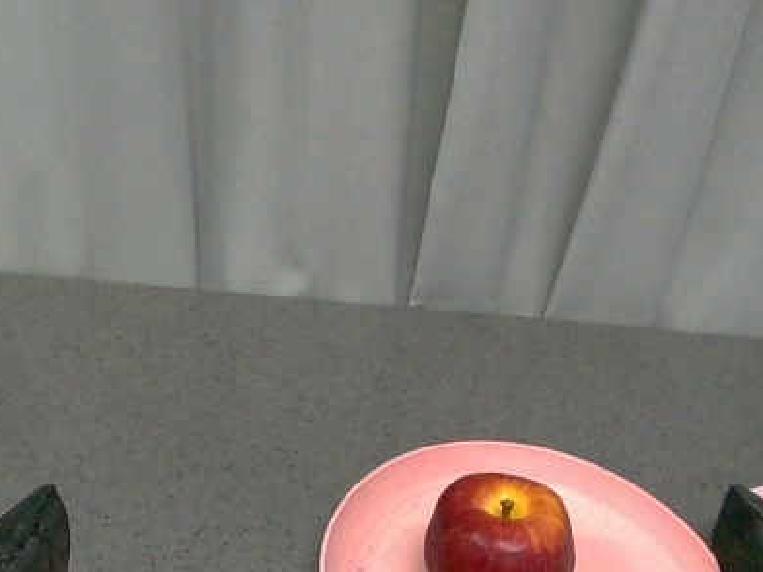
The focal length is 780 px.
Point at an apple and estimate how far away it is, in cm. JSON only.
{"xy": [501, 557], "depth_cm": 37.5}
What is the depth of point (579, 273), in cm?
69.3
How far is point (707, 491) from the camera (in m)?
0.54
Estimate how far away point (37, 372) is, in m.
0.62
